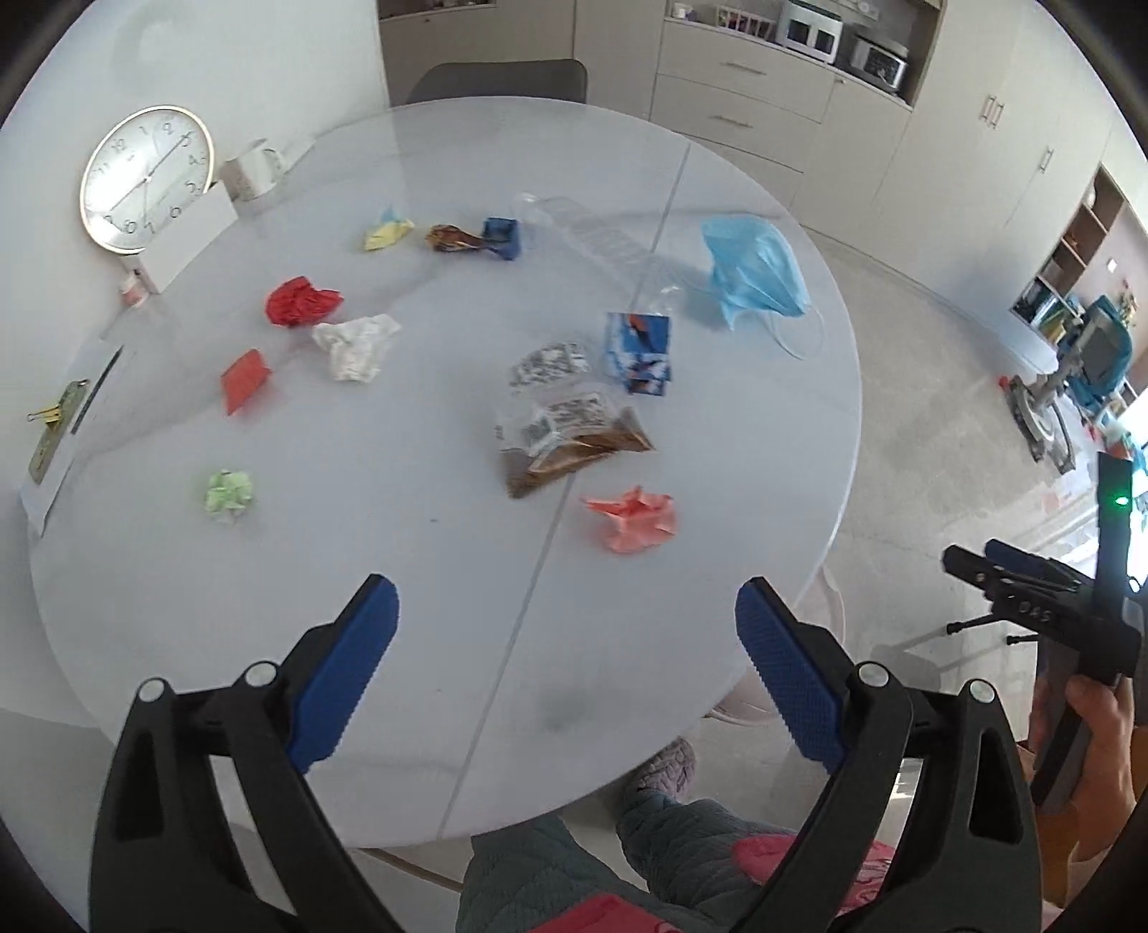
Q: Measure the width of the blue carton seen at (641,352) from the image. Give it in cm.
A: 5.0 centimetres
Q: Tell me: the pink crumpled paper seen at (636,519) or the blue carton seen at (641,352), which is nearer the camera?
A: the pink crumpled paper
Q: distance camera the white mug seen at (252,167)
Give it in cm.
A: 48.1 centimetres
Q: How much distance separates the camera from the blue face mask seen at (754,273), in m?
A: 0.332 metres
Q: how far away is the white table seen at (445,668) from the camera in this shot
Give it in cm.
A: 24.3 centimetres
